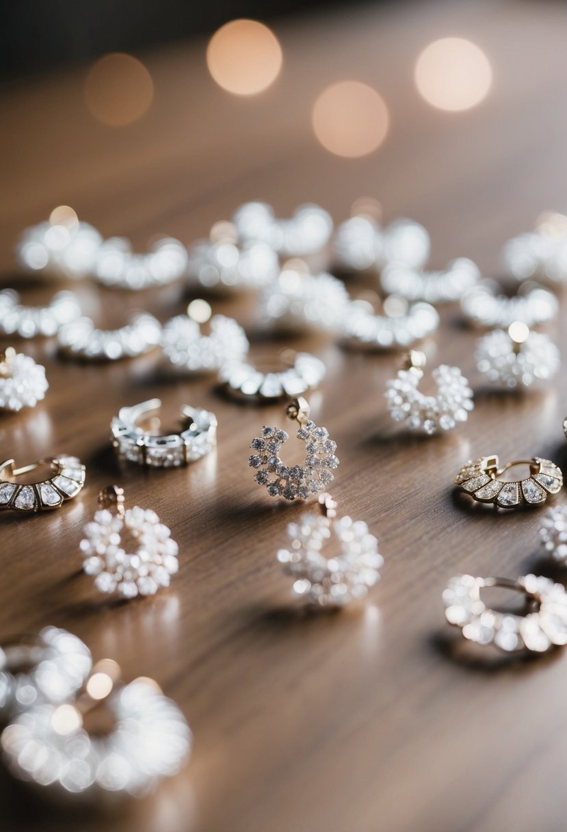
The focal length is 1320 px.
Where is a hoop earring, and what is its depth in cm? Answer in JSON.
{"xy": [509, 491], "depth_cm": 25.8}
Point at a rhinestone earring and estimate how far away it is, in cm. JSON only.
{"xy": [117, 557], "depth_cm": 23.6}
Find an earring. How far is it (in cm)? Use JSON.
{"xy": [335, 568], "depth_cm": 23.2}
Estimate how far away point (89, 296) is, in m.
0.359
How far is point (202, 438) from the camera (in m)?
0.280
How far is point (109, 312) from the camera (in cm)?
34.9
